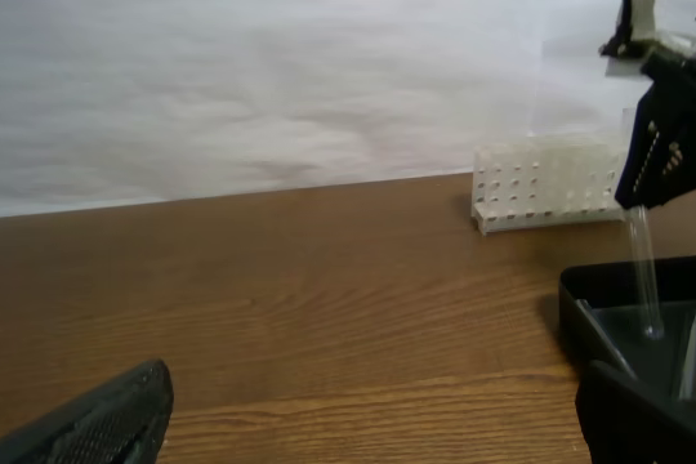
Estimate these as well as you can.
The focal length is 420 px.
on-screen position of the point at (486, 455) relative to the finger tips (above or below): below
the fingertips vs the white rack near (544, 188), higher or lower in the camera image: lower
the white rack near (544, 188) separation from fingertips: 428 mm
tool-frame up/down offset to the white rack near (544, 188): 91 mm down
